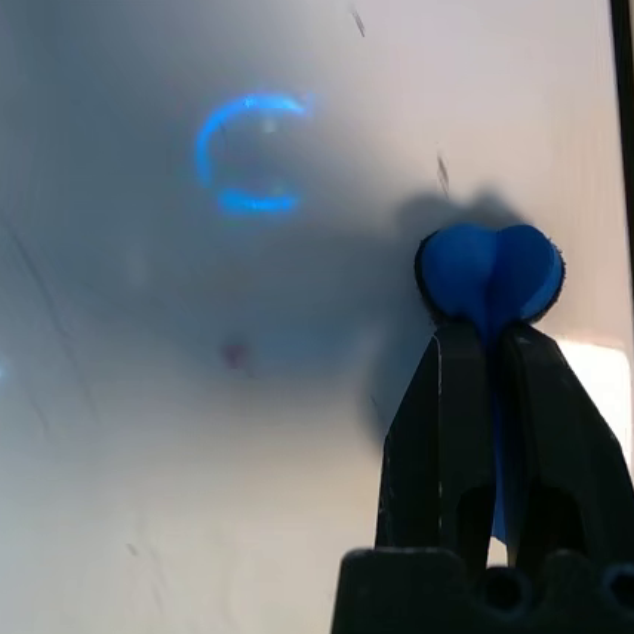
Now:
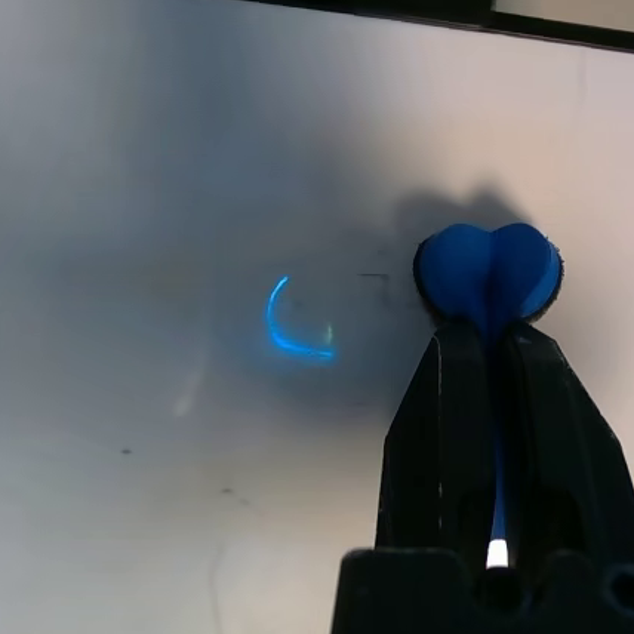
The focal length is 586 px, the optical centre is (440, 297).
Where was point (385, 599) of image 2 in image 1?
on the gripper
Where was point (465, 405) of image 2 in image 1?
on the gripper
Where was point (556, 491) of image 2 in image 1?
on the gripper
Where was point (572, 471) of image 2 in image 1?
on the gripper
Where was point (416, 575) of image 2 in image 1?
on the gripper
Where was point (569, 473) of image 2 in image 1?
on the gripper
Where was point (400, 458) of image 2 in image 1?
on the gripper
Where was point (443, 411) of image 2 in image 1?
on the gripper
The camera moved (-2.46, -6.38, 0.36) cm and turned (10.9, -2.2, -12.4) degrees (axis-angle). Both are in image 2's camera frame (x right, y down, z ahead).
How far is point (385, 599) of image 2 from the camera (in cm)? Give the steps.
Match in image 1: it moves with the camera, so can't triangulate
Estimated depth ≈ 5.7 cm
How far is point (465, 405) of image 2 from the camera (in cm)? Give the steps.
Match in image 1: it moves with the camera, so can't triangulate
Estimated depth ≈ 9.0 cm
